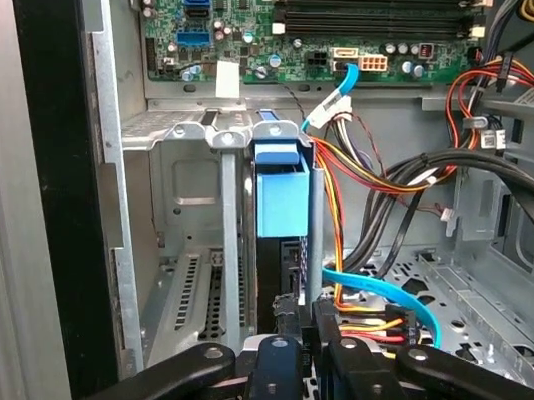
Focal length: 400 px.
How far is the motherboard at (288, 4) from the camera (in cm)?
27.2
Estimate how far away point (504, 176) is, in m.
0.237
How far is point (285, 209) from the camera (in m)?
0.163
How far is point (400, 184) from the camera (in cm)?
26.3
